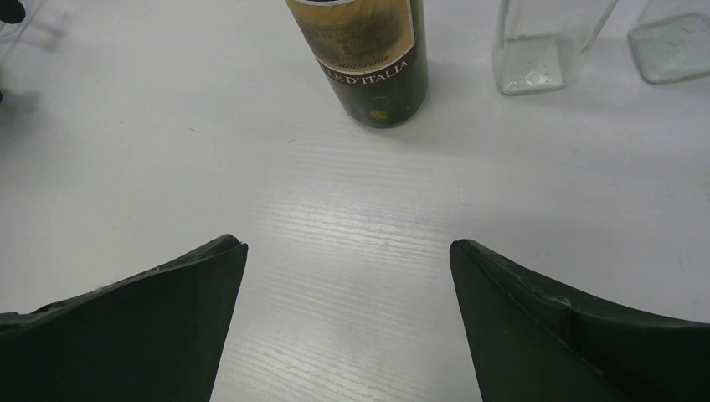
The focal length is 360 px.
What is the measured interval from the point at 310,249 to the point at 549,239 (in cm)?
17.6

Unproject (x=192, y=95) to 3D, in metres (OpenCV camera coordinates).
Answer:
(-0.160, -0.105, 0.360)

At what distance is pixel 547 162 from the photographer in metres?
0.264

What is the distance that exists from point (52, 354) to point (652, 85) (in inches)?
13.80

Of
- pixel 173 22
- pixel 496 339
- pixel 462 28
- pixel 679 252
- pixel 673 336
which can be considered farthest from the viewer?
pixel 173 22

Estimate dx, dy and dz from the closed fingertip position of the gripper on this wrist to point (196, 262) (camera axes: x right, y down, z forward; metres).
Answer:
(-0.043, 0.000, -0.045)

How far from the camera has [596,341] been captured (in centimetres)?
6.5

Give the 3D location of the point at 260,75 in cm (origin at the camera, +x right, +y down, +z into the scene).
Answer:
(-8.8, -11.9, 34.6)

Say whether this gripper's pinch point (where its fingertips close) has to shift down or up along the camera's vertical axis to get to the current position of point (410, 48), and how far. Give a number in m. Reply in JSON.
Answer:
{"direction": "up", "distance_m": 0.109}

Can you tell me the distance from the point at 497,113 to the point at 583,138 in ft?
0.206

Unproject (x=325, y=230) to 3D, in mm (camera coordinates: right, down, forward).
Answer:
(-22, 25, 291)

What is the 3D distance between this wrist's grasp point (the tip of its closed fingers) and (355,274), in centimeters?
13.4

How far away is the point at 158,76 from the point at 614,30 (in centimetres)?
41.9

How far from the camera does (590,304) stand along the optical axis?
7.9 cm

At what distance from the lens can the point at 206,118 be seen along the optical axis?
13.72 inches

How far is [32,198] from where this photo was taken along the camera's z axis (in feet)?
1.240

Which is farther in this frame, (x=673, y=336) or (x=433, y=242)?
(x=433, y=242)

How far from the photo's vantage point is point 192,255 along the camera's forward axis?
0.376 ft

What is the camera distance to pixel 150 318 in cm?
7.7

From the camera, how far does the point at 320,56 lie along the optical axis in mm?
216

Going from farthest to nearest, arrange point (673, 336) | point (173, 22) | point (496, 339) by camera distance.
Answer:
point (173, 22), point (496, 339), point (673, 336)

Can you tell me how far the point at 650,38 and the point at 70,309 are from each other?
36.4 cm

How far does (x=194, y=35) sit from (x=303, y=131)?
0.589 ft

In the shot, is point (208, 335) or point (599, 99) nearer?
point (208, 335)

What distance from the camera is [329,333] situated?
27.0 centimetres

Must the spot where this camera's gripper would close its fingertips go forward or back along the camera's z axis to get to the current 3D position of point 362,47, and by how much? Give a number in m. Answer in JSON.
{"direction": "forward", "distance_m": 0.047}

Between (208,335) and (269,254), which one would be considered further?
(269,254)
